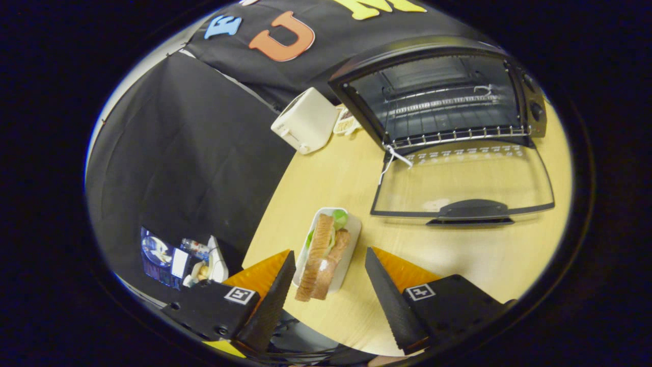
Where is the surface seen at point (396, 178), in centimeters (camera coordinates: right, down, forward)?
(12.0, -2.4, 28.4)

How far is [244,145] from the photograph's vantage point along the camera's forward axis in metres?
0.73

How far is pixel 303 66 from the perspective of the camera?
0.50m

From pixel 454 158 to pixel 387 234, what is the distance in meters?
0.19

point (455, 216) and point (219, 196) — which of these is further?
point (219, 196)

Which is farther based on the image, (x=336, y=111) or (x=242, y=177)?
(x=242, y=177)

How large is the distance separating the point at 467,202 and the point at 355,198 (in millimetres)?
207

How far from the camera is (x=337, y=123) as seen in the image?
0.51m

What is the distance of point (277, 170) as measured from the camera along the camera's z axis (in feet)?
2.83

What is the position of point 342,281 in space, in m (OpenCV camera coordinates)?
(0.019, 0.164, 0.225)

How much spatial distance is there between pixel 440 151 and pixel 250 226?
919mm

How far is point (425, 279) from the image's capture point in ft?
0.26

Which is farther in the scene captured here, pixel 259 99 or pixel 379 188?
pixel 259 99

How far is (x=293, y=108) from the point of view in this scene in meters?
0.40

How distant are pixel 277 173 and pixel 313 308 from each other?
0.77m

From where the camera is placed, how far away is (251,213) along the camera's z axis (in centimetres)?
82.4

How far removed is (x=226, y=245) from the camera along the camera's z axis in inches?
29.72

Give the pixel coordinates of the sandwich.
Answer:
(322, 257)
